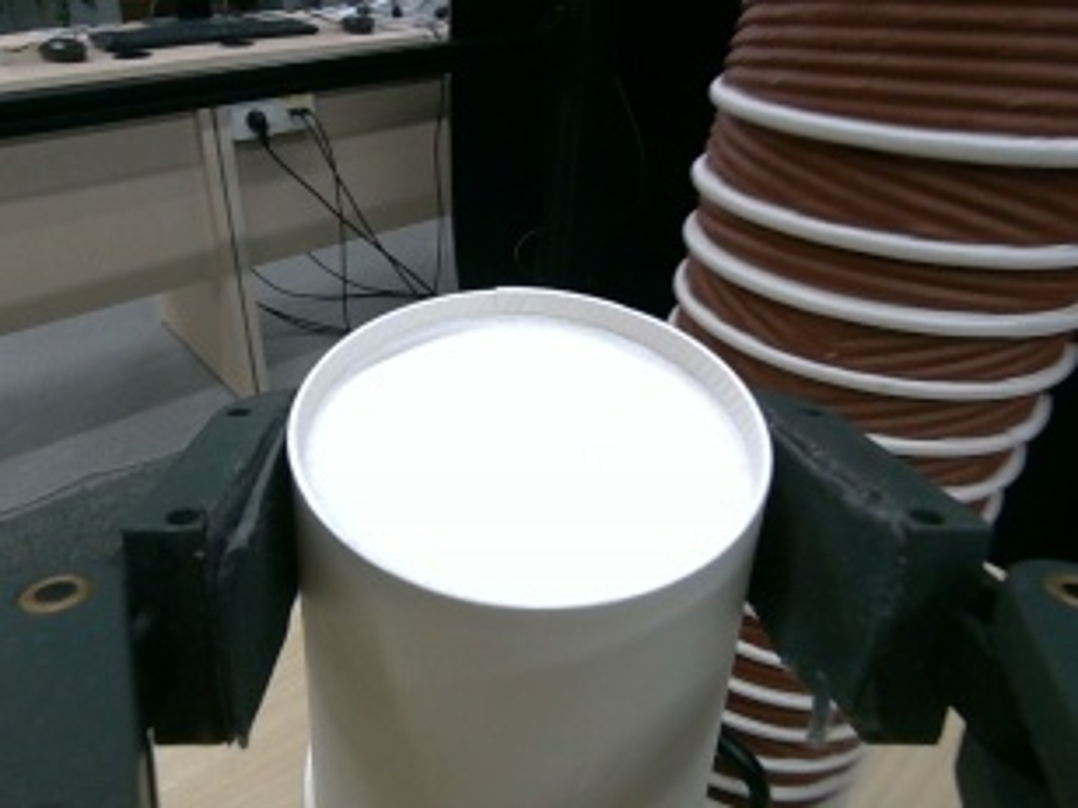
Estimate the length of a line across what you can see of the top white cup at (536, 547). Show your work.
Physical size ≈ 4.8 cm
Edge pixels: (302, 547), (754, 547)
Size in pixels = 754 - 302 = 452 px
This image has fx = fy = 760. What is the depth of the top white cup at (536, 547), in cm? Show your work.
Distance = focal length · physical size / size in pixels = 760 · 4.8 / 452 = 8.1 cm
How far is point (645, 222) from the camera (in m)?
1.370
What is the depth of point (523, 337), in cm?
10.1
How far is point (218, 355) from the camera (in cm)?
168.1
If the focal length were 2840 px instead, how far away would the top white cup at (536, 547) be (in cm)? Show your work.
Distance = focal length · physical size / size in pixels = 2840 · 4.8 / 452 = 30.2 cm
